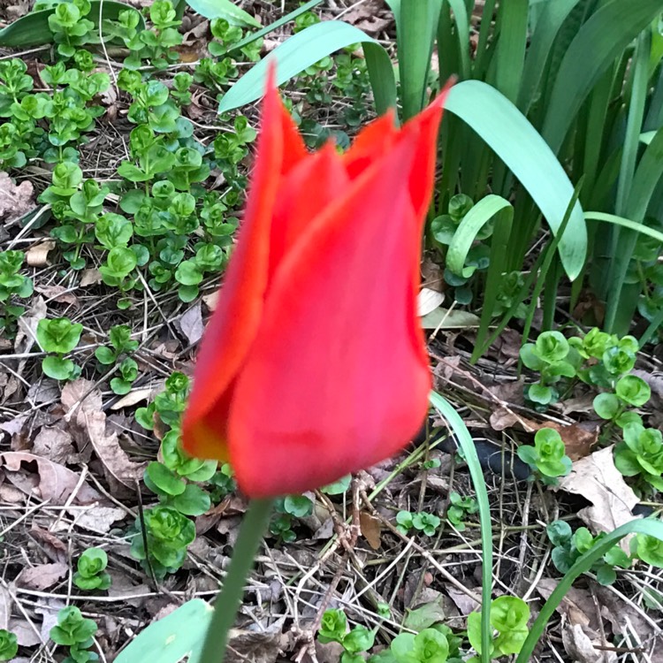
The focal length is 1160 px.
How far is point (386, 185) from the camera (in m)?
0.174
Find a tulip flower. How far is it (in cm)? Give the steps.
Location: (320, 309)
Opposite edges: (274, 493), (373, 122)
Apparent size = √((373 - 274)² + (493 - 122)²) = 384 px
Physical size ≈ 6.0 cm
Depth = focal length × physical size / apparent size = 1160 × 6.0 / 384 = 18.1 cm
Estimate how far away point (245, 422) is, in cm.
18.2
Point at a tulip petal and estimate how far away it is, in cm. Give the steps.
Location: (240, 286)
Opposite edges: (198, 456), (275, 87)
Apparent size = √((275 - 198)² + (456 - 87)²) = 377 px
Physical size ≈ 5.9 cm
Depth = focal length × physical size / apparent size = 1160 × 5.9 / 377 = 18.2 cm
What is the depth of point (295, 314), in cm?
17.9
